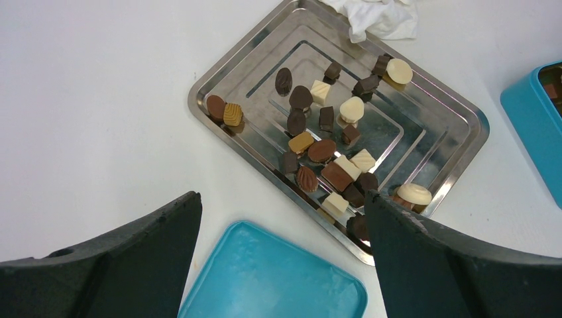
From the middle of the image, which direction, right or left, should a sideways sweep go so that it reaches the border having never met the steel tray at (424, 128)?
Left
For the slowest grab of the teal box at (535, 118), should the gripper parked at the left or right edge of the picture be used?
Left
